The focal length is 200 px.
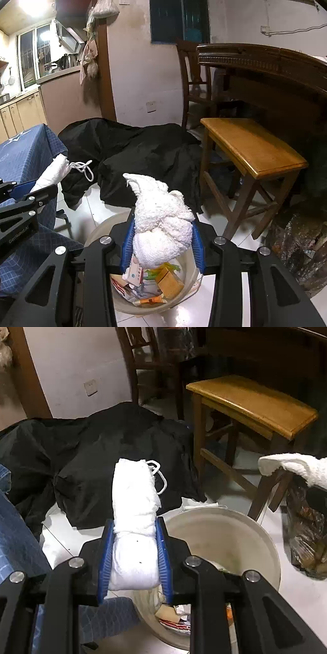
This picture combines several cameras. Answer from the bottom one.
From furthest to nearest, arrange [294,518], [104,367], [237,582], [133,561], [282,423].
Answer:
[104,367], [294,518], [282,423], [133,561], [237,582]

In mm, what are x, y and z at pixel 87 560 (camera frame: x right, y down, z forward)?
(-29, 29, 71)

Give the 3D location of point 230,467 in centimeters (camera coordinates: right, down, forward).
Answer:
(21.1, -6.8, 58.9)

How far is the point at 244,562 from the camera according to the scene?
37.0cm

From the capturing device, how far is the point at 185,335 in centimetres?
113.7

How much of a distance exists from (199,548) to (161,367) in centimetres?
106.3

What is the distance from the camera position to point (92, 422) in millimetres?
1000

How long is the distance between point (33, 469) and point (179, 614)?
0.763 meters

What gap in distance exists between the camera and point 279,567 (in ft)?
0.857

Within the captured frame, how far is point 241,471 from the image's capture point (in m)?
0.915

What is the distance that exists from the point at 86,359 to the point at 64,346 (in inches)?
7.13

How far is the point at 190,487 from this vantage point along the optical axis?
0.774m

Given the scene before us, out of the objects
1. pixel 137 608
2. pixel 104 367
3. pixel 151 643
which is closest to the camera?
pixel 137 608

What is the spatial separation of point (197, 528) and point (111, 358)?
123.7cm

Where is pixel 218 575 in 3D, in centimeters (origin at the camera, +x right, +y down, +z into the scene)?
(2.2, 3.3, 6.9)

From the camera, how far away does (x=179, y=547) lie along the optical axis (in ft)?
0.285

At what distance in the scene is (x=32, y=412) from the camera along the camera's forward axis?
0.918 metres

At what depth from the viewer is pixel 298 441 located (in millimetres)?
498

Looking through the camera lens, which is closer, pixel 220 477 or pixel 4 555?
pixel 4 555

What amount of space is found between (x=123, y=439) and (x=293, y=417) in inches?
24.89

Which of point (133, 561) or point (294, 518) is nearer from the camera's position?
point (133, 561)

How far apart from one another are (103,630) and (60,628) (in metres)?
0.169

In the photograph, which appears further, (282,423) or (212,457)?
(212,457)
